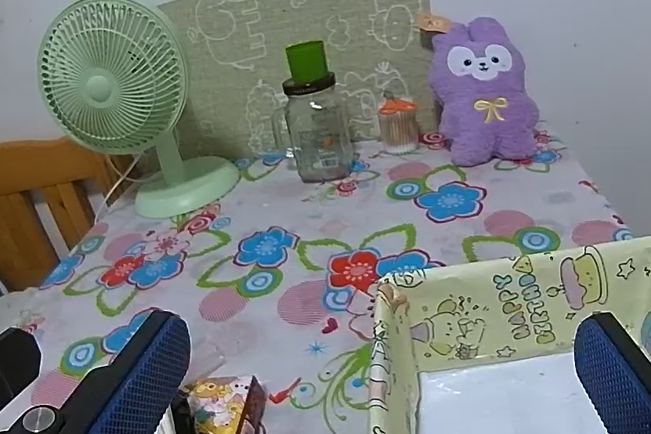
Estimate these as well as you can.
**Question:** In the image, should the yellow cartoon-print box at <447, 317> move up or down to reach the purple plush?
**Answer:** up

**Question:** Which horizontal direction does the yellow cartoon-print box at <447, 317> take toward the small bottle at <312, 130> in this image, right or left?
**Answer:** left

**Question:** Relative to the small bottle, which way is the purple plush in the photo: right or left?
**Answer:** right

